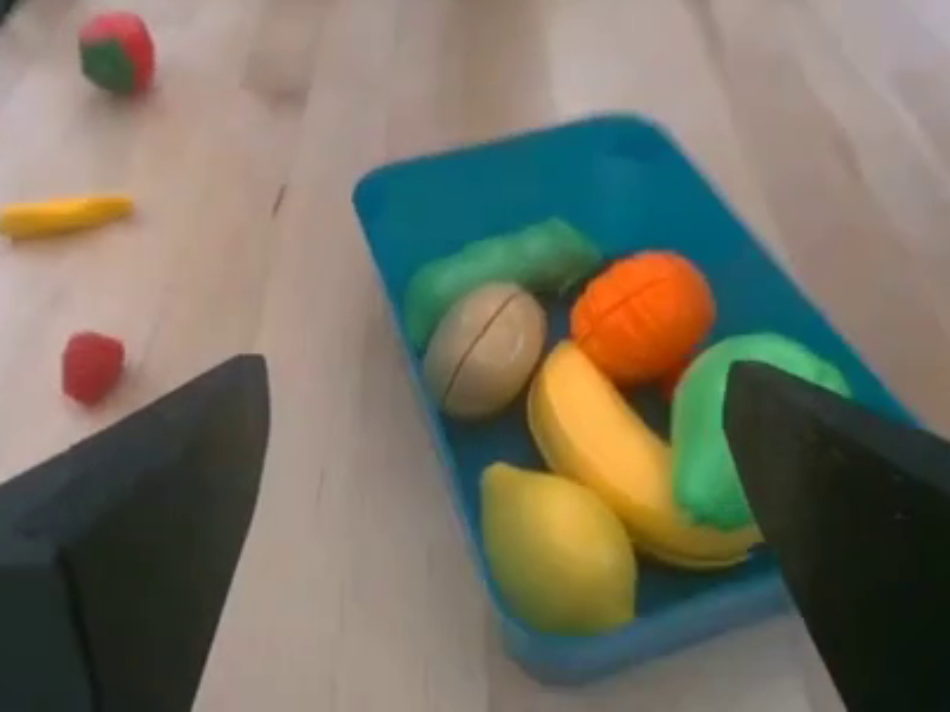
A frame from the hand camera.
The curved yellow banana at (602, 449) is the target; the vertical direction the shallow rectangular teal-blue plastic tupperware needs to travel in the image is down.
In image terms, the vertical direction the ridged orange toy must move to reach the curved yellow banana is down.
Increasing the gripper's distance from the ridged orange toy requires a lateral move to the left.
